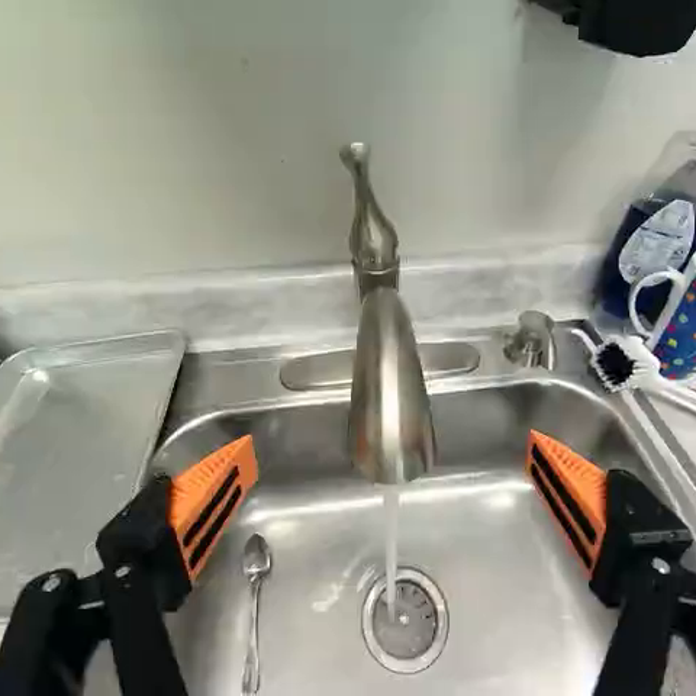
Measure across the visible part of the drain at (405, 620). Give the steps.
Physical span ~ 11.1 cm
Opposite edges: (363, 620), (447, 620)
Span in pixels = 447 - 363 = 84 px
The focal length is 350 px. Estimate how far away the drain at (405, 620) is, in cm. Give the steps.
Depth = focal length * physical span / span in pixels = 350 * 11.1 / 84 = 46.2 cm
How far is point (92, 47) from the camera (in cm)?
27.4
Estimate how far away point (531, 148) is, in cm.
38.3
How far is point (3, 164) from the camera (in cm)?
32.3
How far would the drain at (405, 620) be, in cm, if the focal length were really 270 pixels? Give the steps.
Depth = focal length * physical span / span in pixels = 270 * 11.1 / 84 = 35.7 cm
